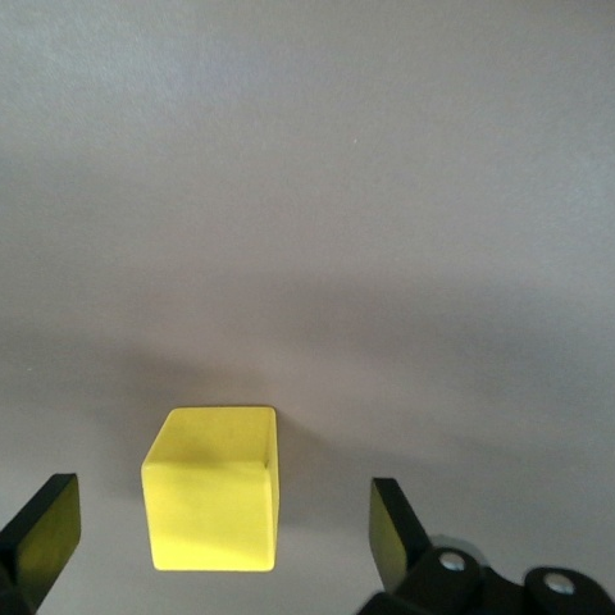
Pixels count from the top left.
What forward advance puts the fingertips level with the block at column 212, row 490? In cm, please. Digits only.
2.1
